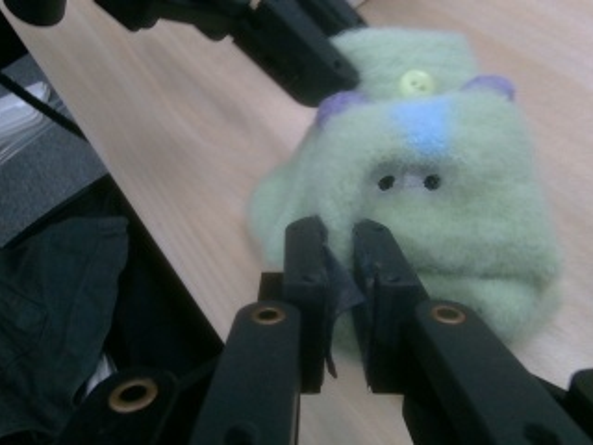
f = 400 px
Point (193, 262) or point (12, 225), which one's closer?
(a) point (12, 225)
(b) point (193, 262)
b

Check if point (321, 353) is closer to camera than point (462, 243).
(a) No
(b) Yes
b

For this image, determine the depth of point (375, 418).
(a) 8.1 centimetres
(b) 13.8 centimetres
b

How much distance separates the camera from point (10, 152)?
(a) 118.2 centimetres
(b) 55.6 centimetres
a

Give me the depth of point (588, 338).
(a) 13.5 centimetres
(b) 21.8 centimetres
a

